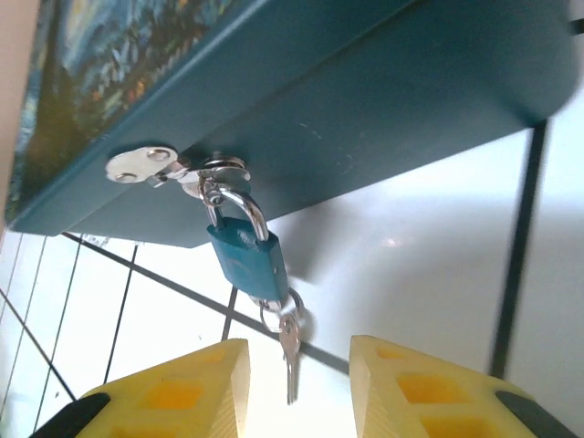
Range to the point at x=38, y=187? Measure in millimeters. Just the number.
104
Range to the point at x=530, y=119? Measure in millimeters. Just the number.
87
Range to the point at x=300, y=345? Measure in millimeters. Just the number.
125
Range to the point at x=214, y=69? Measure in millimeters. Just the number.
59
